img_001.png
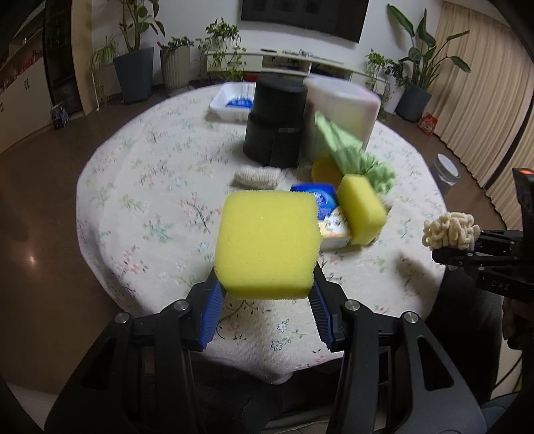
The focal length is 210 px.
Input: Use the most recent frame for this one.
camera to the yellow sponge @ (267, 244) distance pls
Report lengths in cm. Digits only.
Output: 11.1
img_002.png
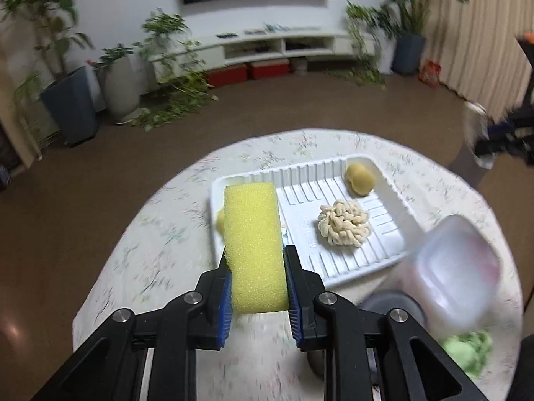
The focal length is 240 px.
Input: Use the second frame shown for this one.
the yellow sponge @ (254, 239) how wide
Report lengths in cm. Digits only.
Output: 2.6
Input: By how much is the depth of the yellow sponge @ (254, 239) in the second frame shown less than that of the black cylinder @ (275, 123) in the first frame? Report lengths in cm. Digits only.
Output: 14.5
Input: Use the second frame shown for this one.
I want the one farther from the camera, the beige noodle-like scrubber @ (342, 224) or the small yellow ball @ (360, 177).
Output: small yellow ball
